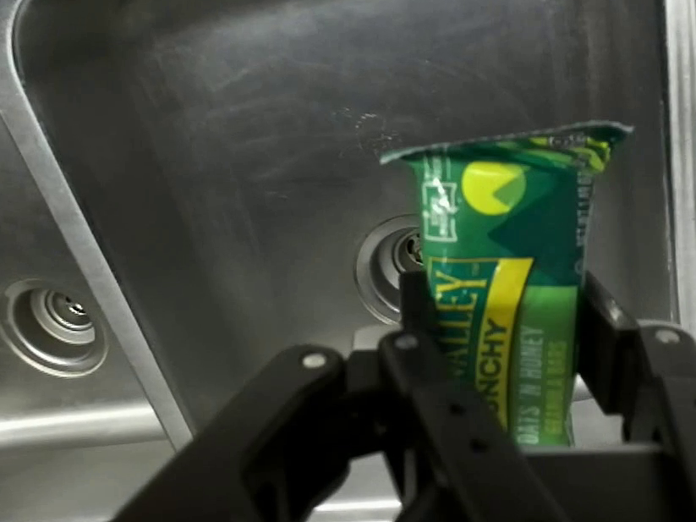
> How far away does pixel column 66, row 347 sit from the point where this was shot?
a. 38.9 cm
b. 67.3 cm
b. 67.3 cm
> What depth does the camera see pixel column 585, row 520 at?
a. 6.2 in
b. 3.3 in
b. 3.3 in
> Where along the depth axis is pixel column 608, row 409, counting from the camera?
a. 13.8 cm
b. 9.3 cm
a. 13.8 cm
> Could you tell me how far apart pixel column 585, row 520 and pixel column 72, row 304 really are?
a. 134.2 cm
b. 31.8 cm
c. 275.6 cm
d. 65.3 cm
d. 65.3 cm
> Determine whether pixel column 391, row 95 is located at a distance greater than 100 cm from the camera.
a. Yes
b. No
b. No
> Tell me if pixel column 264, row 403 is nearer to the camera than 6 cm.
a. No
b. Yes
a. No
